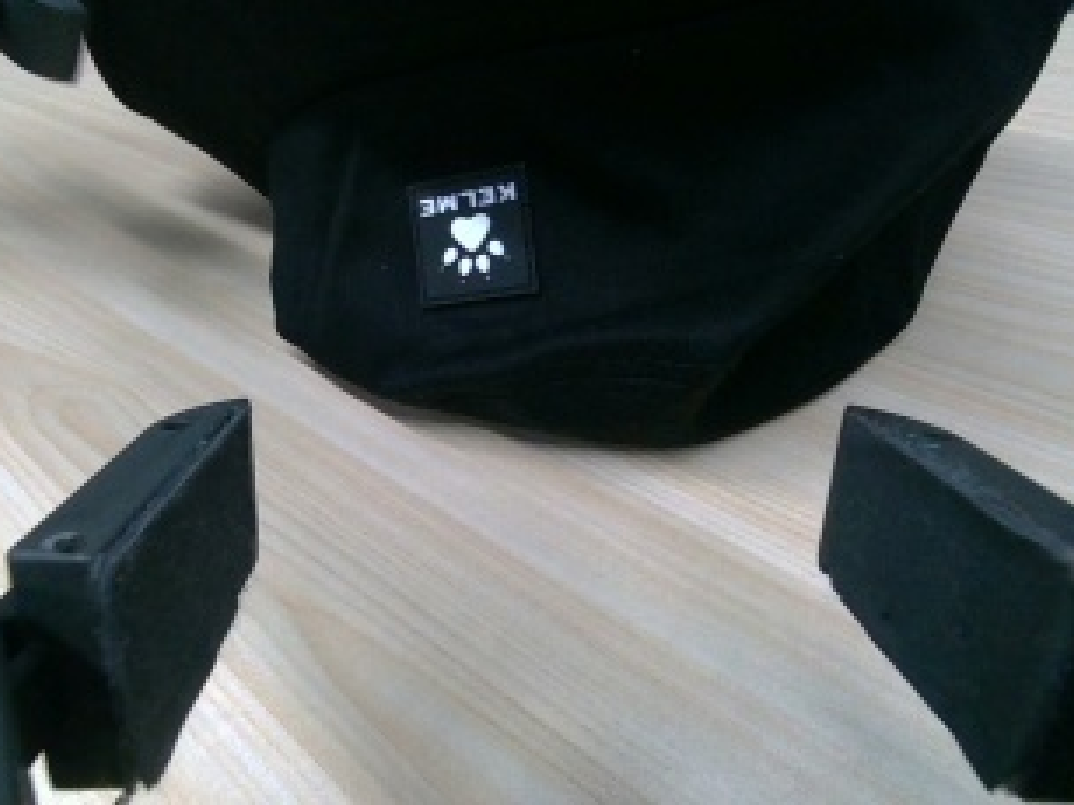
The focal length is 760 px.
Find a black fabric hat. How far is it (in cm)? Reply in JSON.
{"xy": [610, 173], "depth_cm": 17.7}
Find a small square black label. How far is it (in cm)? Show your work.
Position in the image: (467, 208)
Opposite edges: (466, 178), (481, 300)
Span in pixels = √((481 − 466)² + (300 − 178)²) = 123 px
Physical span ≈ 3.0 cm
Depth = focal length × physical span ÷ span in pixels = 760 × 3.0 ÷ 123 = 18.5 cm
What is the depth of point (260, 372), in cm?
22.5
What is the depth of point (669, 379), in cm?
17.3
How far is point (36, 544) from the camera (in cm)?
6.3
